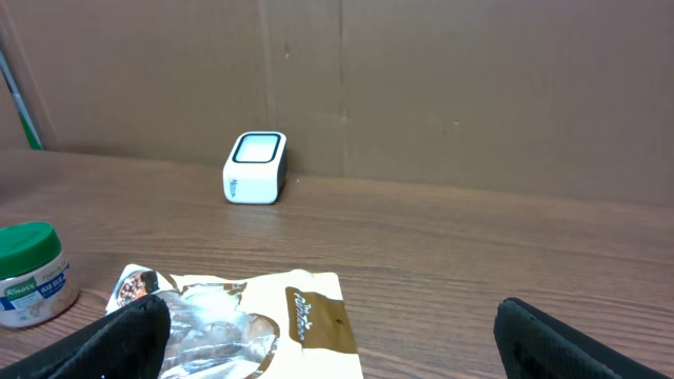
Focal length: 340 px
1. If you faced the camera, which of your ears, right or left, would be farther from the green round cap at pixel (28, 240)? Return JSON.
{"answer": "left"}
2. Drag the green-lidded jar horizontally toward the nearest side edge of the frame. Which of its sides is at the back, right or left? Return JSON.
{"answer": "right"}
